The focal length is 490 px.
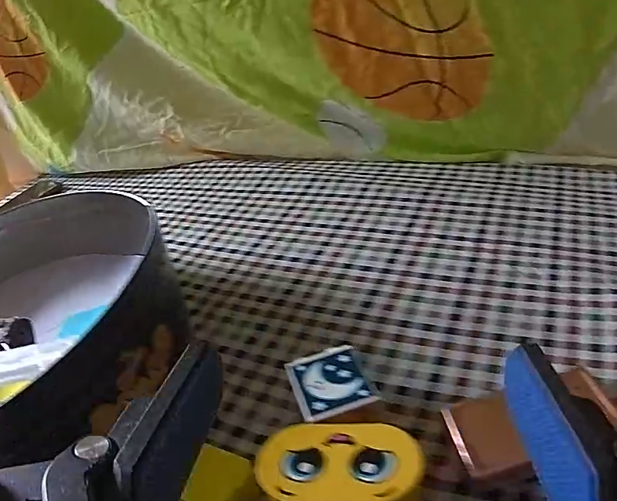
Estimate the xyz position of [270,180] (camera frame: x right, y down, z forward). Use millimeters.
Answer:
(-38, -70, 481)

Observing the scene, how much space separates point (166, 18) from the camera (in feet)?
1.443

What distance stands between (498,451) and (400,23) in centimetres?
33.2

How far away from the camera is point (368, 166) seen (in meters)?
0.470

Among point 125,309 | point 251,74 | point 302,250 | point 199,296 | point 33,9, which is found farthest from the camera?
point 33,9

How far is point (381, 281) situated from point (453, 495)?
0.160 metres

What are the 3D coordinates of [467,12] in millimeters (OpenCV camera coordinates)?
(125, -192, 340)

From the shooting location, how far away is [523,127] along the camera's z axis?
1.262ft

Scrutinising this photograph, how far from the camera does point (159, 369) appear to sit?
24.5 centimetres

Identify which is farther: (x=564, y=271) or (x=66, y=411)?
(x=564, y=271)

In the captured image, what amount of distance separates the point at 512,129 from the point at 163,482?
0.402 m

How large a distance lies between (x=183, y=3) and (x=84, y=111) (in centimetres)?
21.8

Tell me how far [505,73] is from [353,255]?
20.0 centimetres

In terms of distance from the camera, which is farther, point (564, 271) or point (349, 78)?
point (349, 78)

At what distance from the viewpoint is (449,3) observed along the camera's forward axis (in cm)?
34.0

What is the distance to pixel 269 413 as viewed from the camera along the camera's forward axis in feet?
0.771

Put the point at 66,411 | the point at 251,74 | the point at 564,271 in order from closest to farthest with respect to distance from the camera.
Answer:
the point at 66,411
the point at 564,271
the point at 251,74

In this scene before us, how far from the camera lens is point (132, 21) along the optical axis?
461 mm

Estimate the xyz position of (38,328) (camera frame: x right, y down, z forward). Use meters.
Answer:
(-0.202, 0.060, 0.317)

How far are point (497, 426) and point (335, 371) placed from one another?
75 millimetres

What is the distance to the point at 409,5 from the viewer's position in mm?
353

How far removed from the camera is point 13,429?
171mm

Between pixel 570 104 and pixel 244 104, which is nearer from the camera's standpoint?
pixel 570 104
